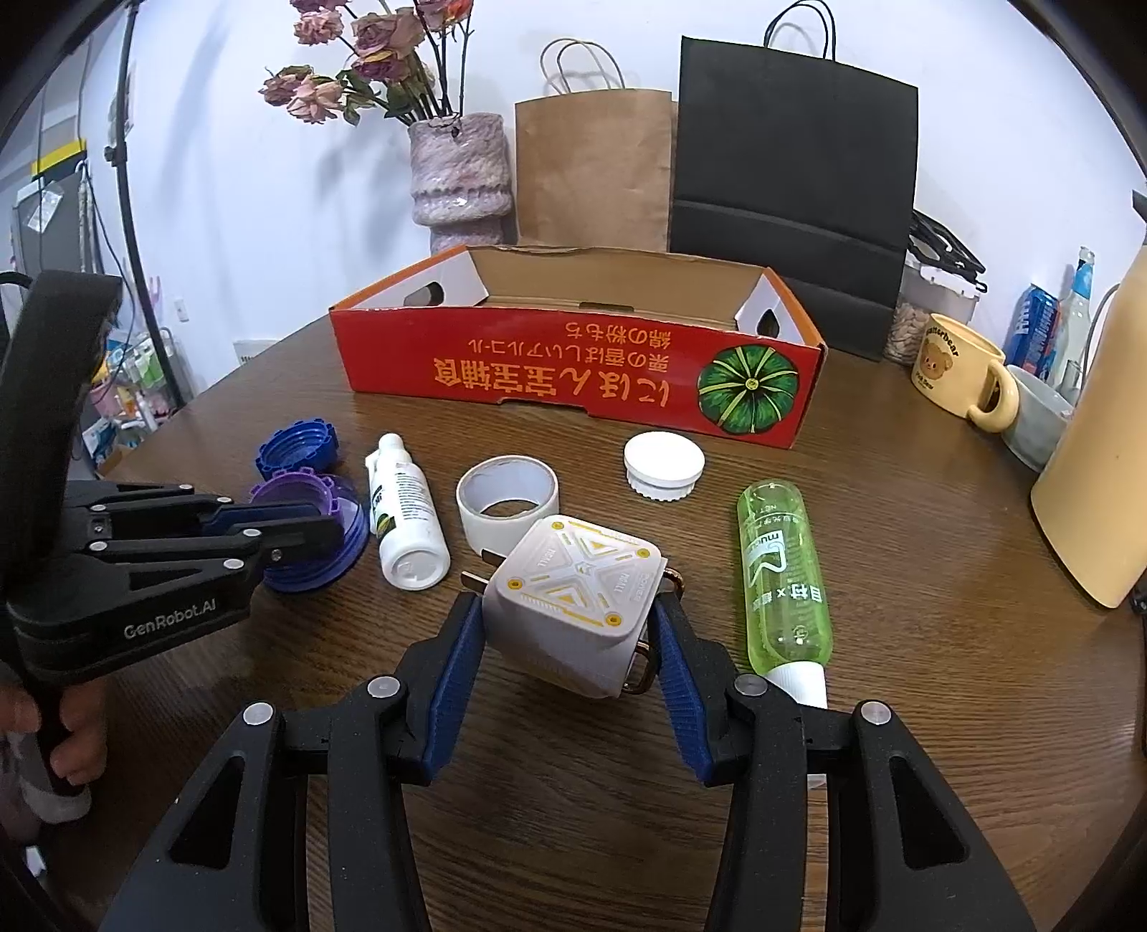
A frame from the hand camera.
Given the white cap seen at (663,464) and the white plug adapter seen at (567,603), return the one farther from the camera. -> white cap
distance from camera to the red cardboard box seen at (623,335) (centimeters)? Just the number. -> 22.8
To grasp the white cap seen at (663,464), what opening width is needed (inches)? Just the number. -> 1.6
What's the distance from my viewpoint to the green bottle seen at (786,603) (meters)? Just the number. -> 0.132
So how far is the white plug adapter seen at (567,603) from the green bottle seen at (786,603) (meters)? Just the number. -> 0.079
